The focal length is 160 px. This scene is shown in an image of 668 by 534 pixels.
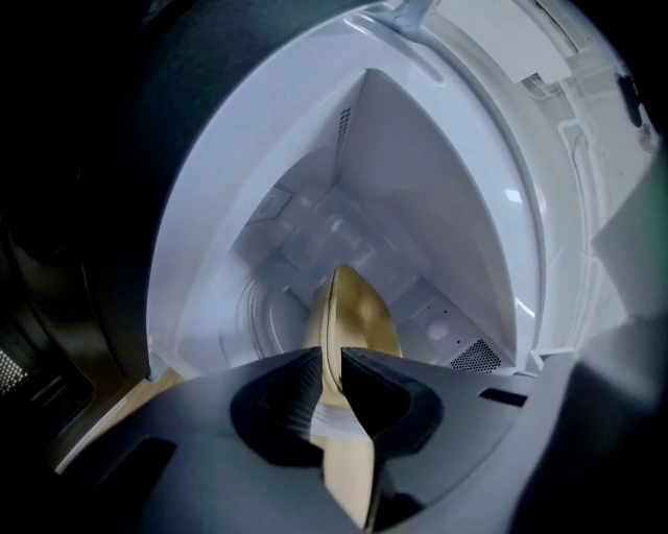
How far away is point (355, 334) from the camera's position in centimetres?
17.1

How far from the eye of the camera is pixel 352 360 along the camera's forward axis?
88 millimetres

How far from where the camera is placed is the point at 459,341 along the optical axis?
191 millimetres

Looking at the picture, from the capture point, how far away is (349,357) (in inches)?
3.58

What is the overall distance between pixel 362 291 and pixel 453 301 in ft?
0.578

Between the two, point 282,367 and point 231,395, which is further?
point 282,367

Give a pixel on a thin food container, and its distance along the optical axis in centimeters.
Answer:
(362,314), 19.3 centimeters

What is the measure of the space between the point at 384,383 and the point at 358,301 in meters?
0.134

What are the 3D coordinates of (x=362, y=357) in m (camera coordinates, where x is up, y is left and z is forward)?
(-0.053, -0.017, 0.086)

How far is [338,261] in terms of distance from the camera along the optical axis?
327 mm

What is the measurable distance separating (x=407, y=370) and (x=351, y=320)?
113mm

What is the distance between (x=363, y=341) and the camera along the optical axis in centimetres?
17.3

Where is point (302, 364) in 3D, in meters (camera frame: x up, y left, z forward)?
(-0.055, 0.018, 0.080)

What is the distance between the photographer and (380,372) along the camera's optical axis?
0.067 metres

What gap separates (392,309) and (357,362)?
0.953ft

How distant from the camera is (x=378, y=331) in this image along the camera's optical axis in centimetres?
18.7

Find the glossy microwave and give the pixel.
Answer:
[437,189]
